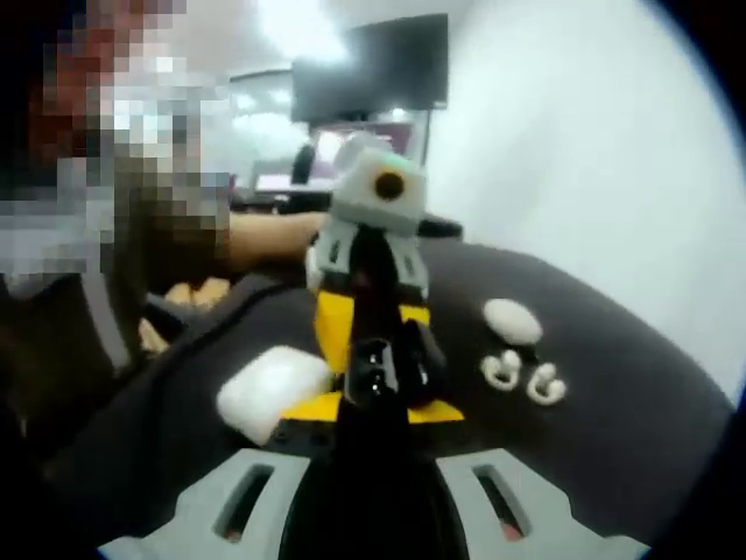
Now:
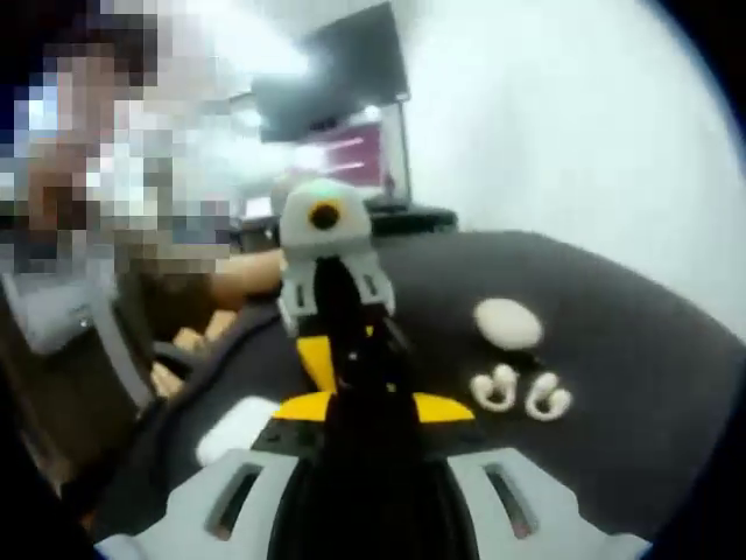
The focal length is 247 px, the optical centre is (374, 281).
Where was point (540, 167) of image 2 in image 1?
[554, 196]
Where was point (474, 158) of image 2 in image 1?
[493, 176]
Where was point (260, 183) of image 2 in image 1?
[279, 160]
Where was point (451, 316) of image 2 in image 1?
[464, 307]
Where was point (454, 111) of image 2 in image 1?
[481, 127]
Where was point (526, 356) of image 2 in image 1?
[528, 351]
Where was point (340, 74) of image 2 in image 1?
[383, 70]
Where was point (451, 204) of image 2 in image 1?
[461, 216]
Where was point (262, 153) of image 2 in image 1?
[288, 131]
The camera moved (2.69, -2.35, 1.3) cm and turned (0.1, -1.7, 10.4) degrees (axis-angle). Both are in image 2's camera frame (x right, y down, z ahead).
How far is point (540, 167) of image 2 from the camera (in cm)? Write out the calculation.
In image 1: (554, 196)
Lens distortion: too large to triangulate
Depth by eye ≈ 56.2 cm
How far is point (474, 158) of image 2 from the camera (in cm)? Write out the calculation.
In image 1: (493, 176)
Lens distortion: too large to triangulate
Depth by eye ≈ 92.7 cm
